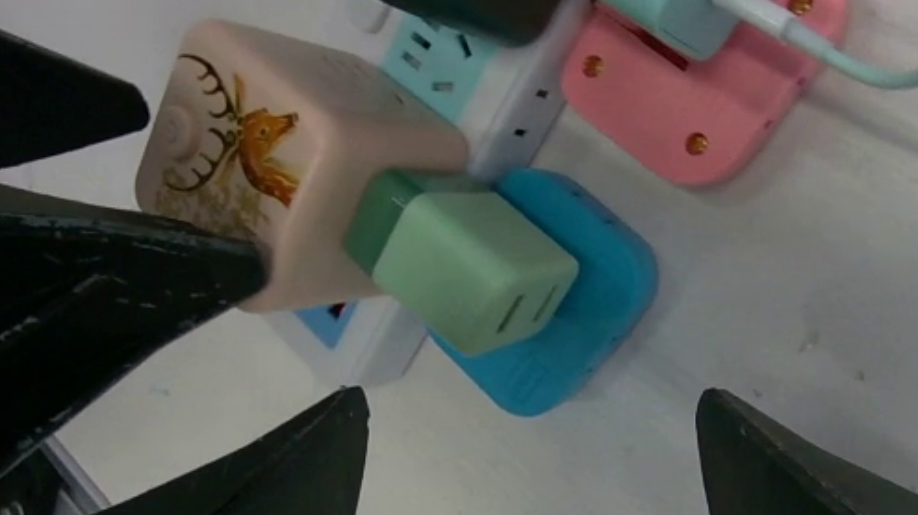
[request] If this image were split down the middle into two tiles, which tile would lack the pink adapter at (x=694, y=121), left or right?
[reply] left
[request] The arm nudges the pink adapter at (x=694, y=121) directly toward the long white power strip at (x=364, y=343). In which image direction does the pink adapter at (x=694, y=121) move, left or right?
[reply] left
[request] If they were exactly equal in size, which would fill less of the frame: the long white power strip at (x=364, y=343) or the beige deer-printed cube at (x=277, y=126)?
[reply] the long white power strip
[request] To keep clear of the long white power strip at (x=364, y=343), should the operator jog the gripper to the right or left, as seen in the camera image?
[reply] right
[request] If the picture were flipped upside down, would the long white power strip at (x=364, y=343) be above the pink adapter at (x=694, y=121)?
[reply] yes
